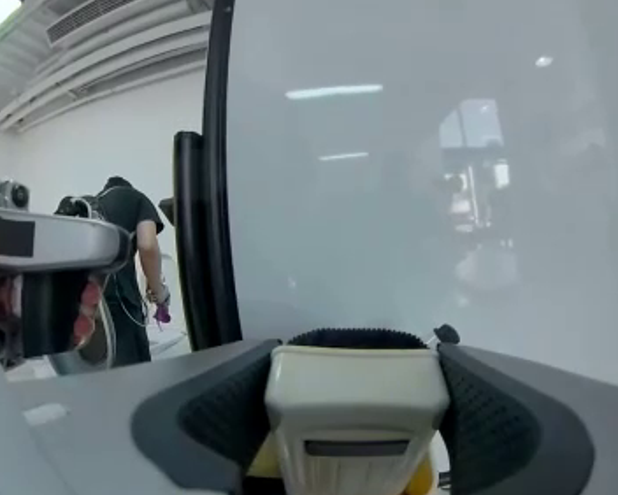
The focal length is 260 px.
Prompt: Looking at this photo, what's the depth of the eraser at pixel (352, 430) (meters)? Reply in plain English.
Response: From the lens, the eraser at pixel (352, 430) is about 0.072 m away.

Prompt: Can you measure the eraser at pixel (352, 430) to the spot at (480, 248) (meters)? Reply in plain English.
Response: A straight line from the eraser at pixel (352, 430) to the spot at (480, 248) would be 0.161 m long.

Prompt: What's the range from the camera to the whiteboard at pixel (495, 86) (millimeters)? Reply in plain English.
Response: The whiteboard at pixel (495, 86) has a depth from the camera of 155 mm.

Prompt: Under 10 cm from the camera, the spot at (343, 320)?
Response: Nope.

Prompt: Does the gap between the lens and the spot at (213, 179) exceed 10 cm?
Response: Yep.

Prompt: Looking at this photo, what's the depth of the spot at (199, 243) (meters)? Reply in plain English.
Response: The spot at (199, 243) appears at a camera distance of 0.193 m.

